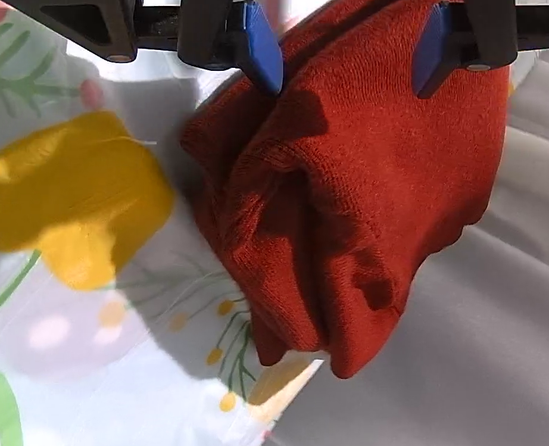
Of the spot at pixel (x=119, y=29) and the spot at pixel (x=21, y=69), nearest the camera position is the spot at pixel (x=119, y=29).
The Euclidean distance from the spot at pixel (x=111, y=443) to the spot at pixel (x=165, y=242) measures 126 millimetres.
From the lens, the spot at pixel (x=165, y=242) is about 198 millimetres away.
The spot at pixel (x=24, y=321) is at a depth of 155 millimetres.
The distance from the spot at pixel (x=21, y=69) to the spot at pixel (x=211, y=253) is 132 millimetres.
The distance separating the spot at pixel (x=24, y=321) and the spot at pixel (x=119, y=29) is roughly 129 millimetres.
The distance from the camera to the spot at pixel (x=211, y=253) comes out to 223 millimetres.
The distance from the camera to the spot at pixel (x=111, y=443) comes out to 218 millimetres.
